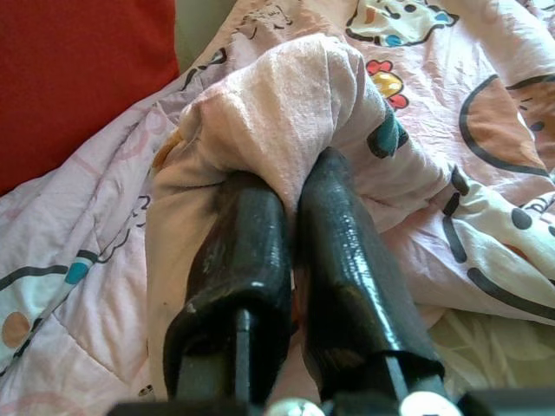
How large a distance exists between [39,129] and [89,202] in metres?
0.114

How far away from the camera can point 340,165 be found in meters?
0.079

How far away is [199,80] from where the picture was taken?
23.80 inches

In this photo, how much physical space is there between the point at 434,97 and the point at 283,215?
0.517 meters

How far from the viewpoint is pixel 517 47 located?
1.654ft

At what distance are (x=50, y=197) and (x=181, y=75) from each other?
373mm

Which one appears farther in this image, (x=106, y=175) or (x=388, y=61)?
(x=388, y=61)

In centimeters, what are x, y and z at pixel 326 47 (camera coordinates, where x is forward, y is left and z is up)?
(8.6, -1.3, 3.9)

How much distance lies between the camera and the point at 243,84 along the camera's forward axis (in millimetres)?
79

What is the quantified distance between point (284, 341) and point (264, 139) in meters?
0.042

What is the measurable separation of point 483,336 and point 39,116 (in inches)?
21.58

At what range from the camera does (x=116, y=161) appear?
484mm

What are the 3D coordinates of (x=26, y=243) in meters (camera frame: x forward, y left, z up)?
(0.389, 0.277, -0.043)

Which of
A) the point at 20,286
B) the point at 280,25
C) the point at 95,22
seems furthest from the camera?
the point at 280,25

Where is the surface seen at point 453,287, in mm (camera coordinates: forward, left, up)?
(281, -148, -68)

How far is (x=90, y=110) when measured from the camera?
1.647 ft

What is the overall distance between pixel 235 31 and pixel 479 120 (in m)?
0.489

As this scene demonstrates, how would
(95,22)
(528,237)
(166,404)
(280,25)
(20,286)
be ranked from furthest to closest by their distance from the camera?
(280,25) → (95,22) → (20,286) → (528,237) → (166,404)

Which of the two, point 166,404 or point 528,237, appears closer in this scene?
point 166,404

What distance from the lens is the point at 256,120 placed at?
0.243ft

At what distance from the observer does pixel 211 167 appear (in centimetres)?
8.8

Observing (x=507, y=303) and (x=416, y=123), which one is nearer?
(x=507, y=303)

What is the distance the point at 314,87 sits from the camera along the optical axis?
0.081 metres
